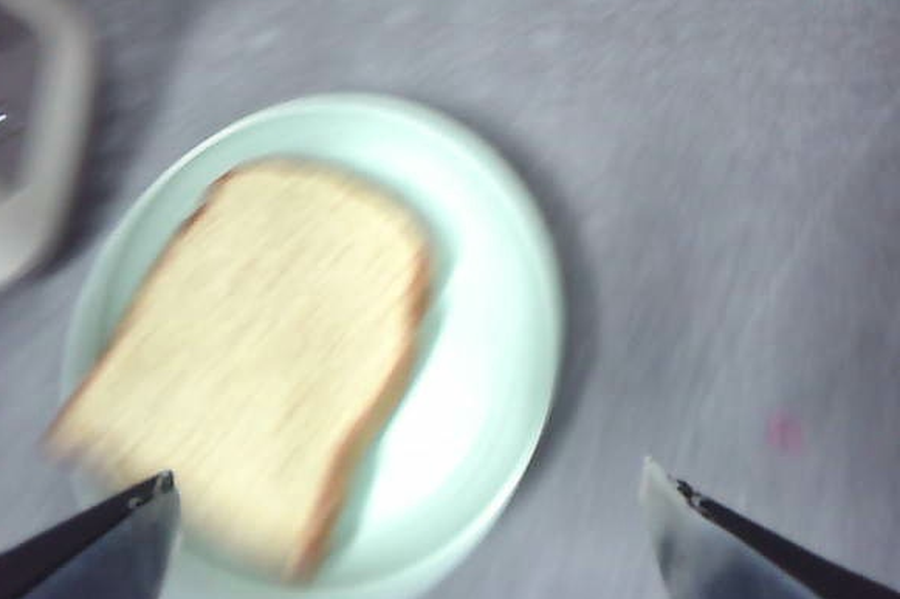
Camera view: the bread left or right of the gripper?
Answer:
left
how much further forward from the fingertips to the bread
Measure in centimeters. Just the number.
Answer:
12.3
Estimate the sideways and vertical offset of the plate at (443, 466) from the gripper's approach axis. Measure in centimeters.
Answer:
right: 1.0; down: 5.6
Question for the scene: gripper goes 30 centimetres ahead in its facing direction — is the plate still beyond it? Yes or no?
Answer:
No
